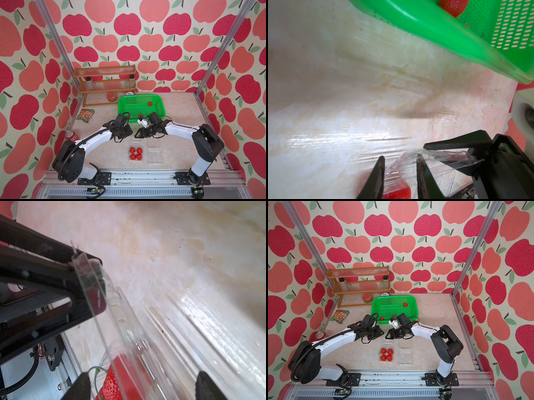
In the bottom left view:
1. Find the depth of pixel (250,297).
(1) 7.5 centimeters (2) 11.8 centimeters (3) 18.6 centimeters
2
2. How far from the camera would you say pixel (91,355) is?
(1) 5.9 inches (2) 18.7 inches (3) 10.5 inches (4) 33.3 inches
3
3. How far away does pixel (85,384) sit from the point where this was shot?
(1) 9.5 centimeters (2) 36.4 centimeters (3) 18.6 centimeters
1
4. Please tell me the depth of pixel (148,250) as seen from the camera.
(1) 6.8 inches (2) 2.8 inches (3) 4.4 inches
1
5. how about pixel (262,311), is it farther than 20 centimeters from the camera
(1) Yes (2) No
2
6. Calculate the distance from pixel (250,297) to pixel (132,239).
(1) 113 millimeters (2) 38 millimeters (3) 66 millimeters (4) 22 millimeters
1
